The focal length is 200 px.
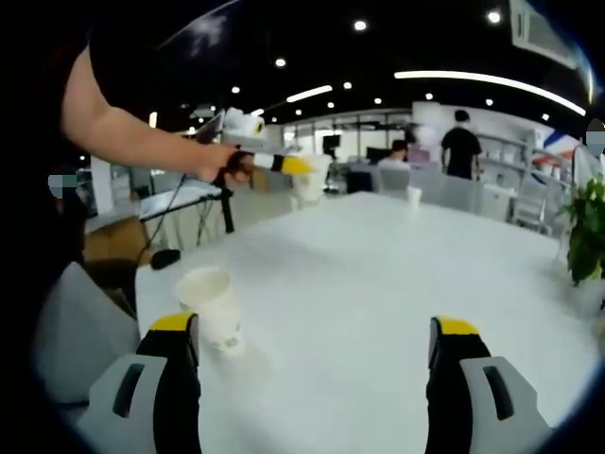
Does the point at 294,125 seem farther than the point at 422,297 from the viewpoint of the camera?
Yes

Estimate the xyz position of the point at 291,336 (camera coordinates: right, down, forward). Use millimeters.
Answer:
(-29, 150, 253)

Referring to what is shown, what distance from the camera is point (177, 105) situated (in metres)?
3.38

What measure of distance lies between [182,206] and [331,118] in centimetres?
590.4

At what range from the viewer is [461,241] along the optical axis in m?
0.49

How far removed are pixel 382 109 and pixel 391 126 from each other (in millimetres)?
548

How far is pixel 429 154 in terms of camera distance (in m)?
2.52

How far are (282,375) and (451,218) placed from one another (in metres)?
0.85

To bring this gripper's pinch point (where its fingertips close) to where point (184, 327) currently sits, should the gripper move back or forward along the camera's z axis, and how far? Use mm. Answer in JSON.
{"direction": "back", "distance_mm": 48}

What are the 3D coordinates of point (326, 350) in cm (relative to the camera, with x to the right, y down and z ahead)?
(1.9, 15.8, 22.7)

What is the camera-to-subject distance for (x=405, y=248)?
48.6 cm

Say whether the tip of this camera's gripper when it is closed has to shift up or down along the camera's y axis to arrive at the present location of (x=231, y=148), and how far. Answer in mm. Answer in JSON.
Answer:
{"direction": "up", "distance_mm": 199}

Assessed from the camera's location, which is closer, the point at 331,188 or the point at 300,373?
the point at 300,373

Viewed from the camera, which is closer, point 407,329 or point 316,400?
point 316,400

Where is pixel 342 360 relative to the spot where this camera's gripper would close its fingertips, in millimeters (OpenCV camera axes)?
(27, 109, 82)

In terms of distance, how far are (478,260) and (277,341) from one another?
51.1 cm

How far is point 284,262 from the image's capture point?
1.471ft

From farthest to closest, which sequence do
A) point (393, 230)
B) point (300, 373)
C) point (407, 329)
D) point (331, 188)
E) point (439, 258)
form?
point (331, 188), point (393, 230), point (439, 258), point (407, 329), point (300, 373)

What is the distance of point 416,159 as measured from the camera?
2600 millimetres

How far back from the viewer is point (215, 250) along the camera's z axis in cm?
51.5

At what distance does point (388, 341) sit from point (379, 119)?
19.352 feet

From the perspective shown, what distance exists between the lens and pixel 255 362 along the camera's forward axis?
0.680 ft

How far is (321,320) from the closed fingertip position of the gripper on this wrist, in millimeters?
174

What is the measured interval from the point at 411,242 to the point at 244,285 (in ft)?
1.46

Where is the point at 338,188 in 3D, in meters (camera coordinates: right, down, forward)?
(0.674, -1.028, 4.910)

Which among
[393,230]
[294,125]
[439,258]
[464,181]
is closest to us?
[439,258]

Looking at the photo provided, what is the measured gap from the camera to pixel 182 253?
49.4cm
